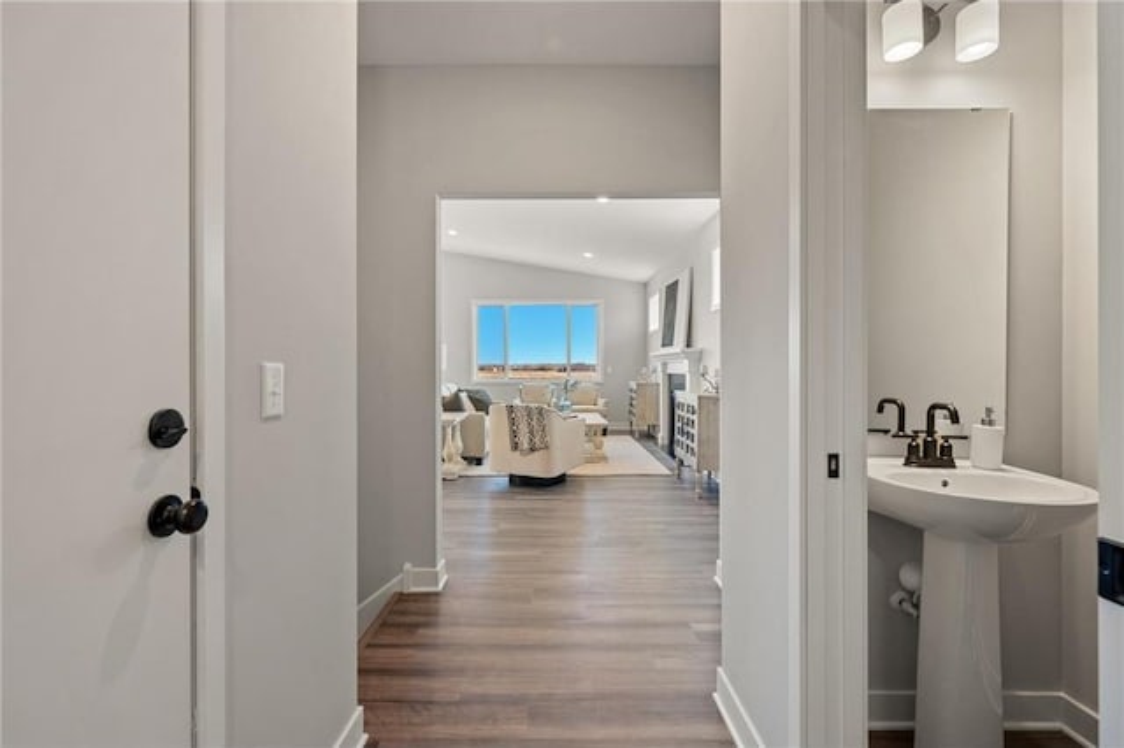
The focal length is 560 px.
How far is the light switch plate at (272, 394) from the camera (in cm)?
122.7
